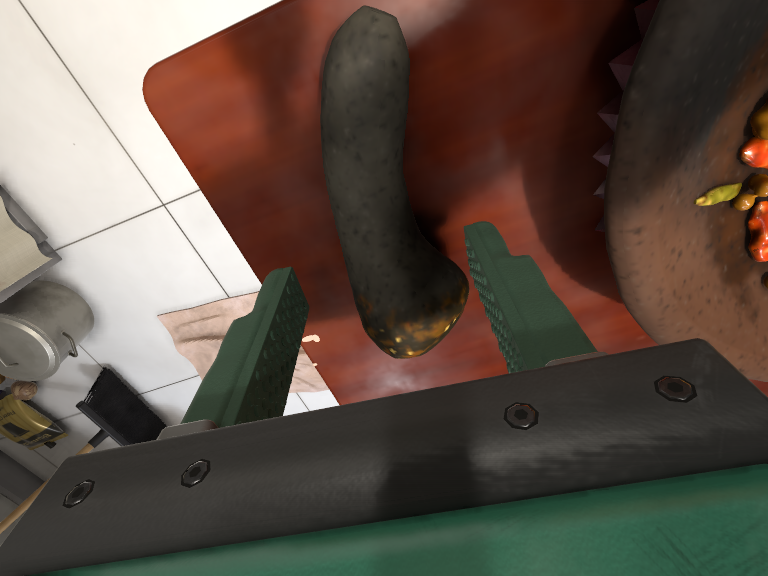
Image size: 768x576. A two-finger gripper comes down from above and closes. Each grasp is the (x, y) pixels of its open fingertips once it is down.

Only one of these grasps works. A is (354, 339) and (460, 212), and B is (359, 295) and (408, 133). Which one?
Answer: A

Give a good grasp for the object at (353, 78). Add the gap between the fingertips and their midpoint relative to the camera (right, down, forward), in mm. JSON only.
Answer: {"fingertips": [[311, 213], [434, 174]], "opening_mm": 58, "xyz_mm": [-5, -42, 180]}

